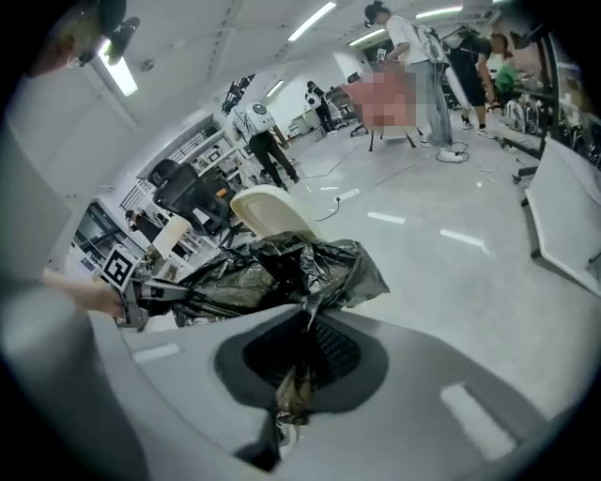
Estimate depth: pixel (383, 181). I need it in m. 1.08
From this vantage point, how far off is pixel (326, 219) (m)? 1.12
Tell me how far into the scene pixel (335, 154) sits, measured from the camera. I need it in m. 2.21
